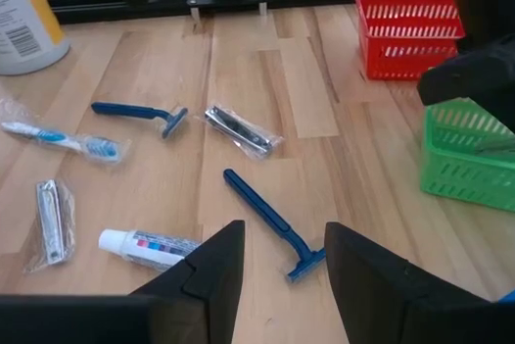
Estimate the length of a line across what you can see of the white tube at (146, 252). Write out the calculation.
Physical span ≈ 2.1 cm
Endpoints: (144, 264), (150, 234)
Apparent span = sqrt((150 - 144)^2 + (264 - 234)^2) = 31 px
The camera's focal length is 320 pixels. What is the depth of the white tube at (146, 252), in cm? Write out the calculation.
Depth = focal length * physical span / apparent span = 320 * 2.1 / 31 = 21.7 cm
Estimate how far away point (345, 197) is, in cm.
26.4
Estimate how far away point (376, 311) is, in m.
0.070
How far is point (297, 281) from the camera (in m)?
0.220
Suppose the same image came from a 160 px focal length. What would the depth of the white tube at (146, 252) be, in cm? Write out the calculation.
Depth = focal length * physical span / apparent span = 160 * 2.1 / 31 = 10.8 cm
